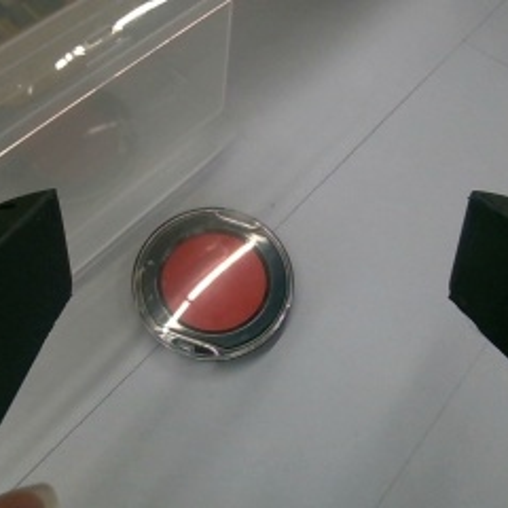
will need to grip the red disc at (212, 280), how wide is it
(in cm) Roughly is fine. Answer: 4 centimetres
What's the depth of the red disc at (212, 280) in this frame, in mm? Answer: 179 millimetres
